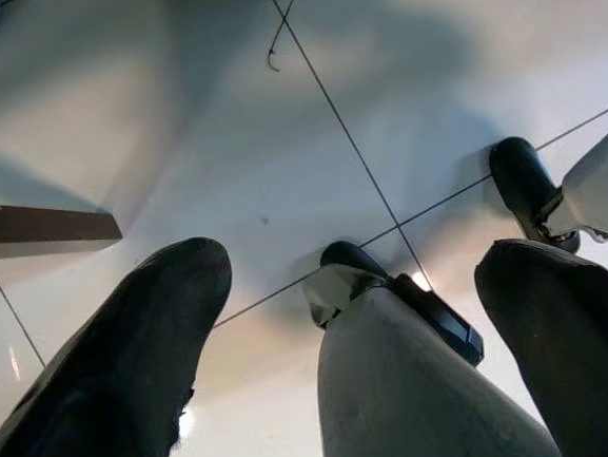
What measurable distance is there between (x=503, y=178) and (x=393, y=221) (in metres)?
0.164

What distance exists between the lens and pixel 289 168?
619 mm

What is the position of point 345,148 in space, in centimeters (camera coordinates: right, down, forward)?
(5.9, -11.4, 61.0)

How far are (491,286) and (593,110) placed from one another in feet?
2.102

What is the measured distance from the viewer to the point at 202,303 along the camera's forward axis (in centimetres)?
8.9

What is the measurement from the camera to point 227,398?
64.7 centimetres

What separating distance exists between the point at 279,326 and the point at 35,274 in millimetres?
372

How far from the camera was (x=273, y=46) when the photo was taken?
615 millimetres

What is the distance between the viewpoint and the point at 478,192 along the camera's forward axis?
60.8 centimetres

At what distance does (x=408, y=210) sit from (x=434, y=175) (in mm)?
62

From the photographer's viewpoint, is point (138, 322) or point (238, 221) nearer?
point (138, 322)

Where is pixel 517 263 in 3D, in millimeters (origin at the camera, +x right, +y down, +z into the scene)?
(44, 7, 87)

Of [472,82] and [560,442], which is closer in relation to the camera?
[560,442]

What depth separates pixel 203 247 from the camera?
94 millimetres

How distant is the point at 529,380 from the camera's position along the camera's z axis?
0.277 feet

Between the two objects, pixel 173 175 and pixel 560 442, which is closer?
pixel 560 442

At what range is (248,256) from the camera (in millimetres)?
625

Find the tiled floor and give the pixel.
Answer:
(295,119)
